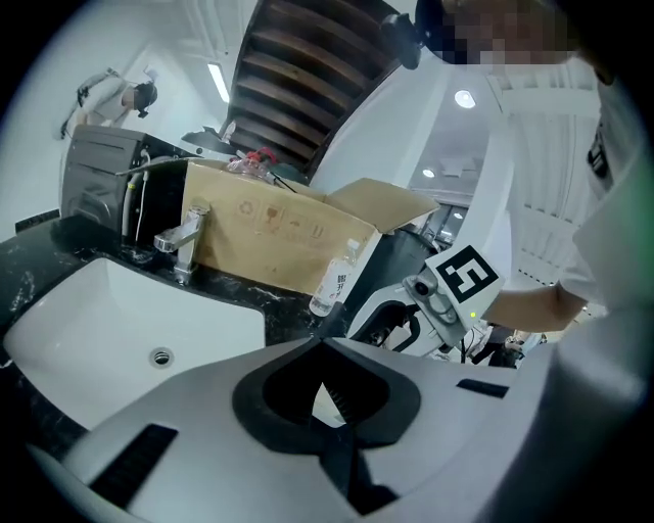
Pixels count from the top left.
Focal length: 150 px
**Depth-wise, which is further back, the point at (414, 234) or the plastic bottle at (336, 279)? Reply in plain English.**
Measured from the camera, the farther of the point at (414, 234) and the plastic bottle at (336, 279) is the point at (414, 234).

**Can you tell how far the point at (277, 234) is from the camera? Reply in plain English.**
The point at (277, 234) has a depth from the camera of 0.373 m.

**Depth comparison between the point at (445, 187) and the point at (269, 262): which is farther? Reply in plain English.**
Of the point at (445, 187) and the point at (269, 262), the more distant from the viewpoint is the point at (445, 187).

